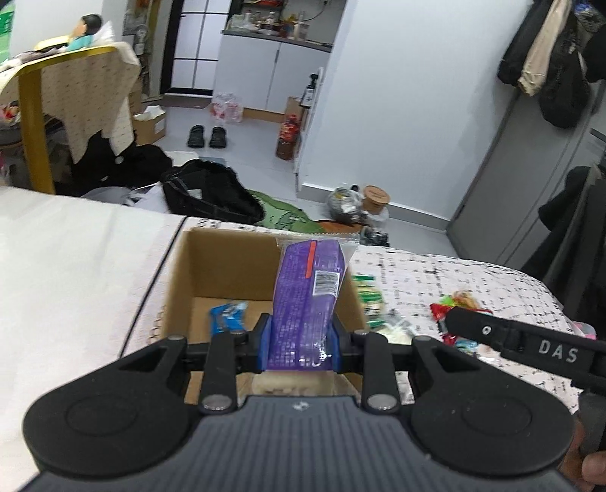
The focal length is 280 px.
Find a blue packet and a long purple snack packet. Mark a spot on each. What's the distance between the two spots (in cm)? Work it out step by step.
Blue packet: pixel (228, 316), depth ~ 26.1 cm
Long purple snack packet: pixel (309, 299), depth ~ 14.8 cm
Offset in the image plane ~ 8.2 cm
Depth offset = 26.1 - 14.8 = 11.3 cm
Total distance = sqrt(offset in the image plane**2 + depth offset**2) = sqrt(8.2**2 + 11.3**2) = 14.0 cm
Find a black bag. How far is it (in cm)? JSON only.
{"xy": [208, 197], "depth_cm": 90.6}
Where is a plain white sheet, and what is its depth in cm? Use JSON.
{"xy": [76, 257], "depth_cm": 29.3}
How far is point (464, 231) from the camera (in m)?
1.394
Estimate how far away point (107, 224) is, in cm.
35.0
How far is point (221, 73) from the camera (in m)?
1.974
